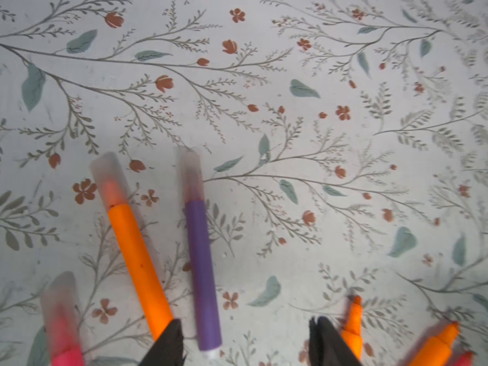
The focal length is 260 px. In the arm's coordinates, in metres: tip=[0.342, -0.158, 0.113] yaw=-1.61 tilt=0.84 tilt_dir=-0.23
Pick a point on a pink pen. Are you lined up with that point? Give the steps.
Pink pen: at (58, 298)
Going straight down, the gripper lands at: (217, 312)
Offset right in the picture ~ -0.098 m
Offset up in the picture ~ 0.009 m
Picture right, in the arm's axes = (cos(yaw), sin(yaw)) = (cos(-1.61), sin(-1.61)) = (-0.039, -0.999)
Picture up, in the arm's axes = (-sin(yaw), cos(yaw)) = (0.999, -0.039)
Move = offset right * picture right + offset up * picture up = -0.098 * (-0.039, -0.999) + 0.009 * (0.999, -0.039) = (0.013, 0.098) m
Goal = tip + move = (0.342, -0.158) + (0.013, 0.098) = (0.355, -0.060) m
Distance to move = sqrt(0.013**2 + 0.098**2) = 0.099 m
Lined up (within 0.02 m)? 0.099 >= 0.02, so no
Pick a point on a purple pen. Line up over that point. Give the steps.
Purple pen: at (204, 287)
Going straight down, the gripper lands at: (217, 312)
Offset right in the picture ~ -0.010 m
Offset up in the picture ~ 0.015 m
Picture right, in the arm's axes = (cos(yaw), sin(yaw)) = (cos(-1.61), sin(-1.61)) = (-0.039, -0.999)
Picture up, in the arm's axes = (-sin(yaw), cos(yaw)) = (0.999, -0.039)
Move = offset right * picture right + offset up * picture up = -0.010 * (-0.039, -0.999) + 0.015 * (0.999, -0.039) = (0.015, 0.009) m
Goal = tip + move = (0.342, -0.158) + (0.015, 0.009) = (0.357, -0.149) m
Distance to move = sqrt(0.015**2 + 0.009**2) = 0.017 m
Lined up before the move (within 0.02 m)? 0.017 < 0.02, so yes
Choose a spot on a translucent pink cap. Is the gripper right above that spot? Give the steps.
Translucent pink cap: at (108, 176)
Going straight down, the gripper lands at: (217, 312)
Offset right in the picture ~ -0.082 m
Offset up in the picture ~ 0.085 m
Picture right, in the arm's axes = (cos(yaw), sin(yaw)) = (cos(-1.61), sin(-1.61)) = (-0.039, -0.999)
Picture up, in the arm's axes = (-sin(yaw), cos(yaw)) = (0.999, -0.039)
Move = offset right * picture right + offset up * picture up = -0.082 * (-0.039, -0.999) + 0.085 * (0.999, -0.039) = (0.088, 0.079) m
Goal = tip + move = (0.342, -0.158) + (0.088, 0.079) = (0.430, -0.079) m
Distance to move = sqrt(0.088**2 + 0.079**2) = 0.118 m
Lined up (within 0.02 m)? 0.118 >= 0.02, so no
